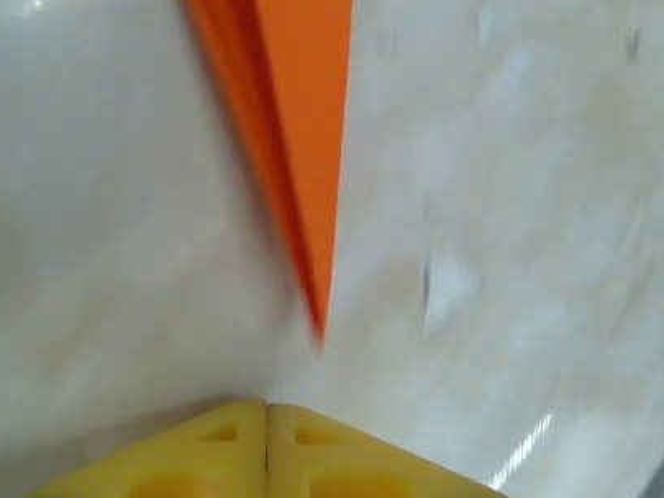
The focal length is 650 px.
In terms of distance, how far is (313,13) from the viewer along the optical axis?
9.0cm

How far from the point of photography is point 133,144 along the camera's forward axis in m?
0.08

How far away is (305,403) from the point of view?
10.3 cm

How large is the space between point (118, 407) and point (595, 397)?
11.8cm

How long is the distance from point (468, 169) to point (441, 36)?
2.4 centimetres

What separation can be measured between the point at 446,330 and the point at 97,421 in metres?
0.07

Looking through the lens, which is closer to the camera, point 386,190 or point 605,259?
point 386,190

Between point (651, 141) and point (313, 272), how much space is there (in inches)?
3.93

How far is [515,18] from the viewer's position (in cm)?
11.5

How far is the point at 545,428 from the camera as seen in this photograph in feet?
0.49

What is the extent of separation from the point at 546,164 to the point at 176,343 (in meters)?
0.08

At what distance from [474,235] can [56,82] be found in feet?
0.26

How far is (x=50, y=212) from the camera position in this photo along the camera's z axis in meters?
0.07

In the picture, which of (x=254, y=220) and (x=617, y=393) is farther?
(x=617, y=393)

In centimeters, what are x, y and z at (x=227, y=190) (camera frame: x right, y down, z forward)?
(-1.4, -0.8, 8.6)

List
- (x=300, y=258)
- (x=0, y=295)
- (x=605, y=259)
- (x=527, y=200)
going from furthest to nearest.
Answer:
(x=605, y=259) → (x=527, y=200) → (x=300, y=258) → (x=0, y=295)

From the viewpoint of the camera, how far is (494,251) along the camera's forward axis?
124 millimetres

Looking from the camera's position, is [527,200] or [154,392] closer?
[154,392]

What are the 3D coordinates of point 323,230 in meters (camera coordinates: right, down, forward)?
(-0.001, -0.003, 0.092)

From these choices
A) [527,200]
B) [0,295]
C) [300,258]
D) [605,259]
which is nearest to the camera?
[0,295]

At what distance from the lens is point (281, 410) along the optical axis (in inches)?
3.50

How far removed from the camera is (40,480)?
0.08 metres

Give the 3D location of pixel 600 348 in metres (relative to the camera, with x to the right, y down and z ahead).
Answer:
(0.061, 0.022, 0.157)
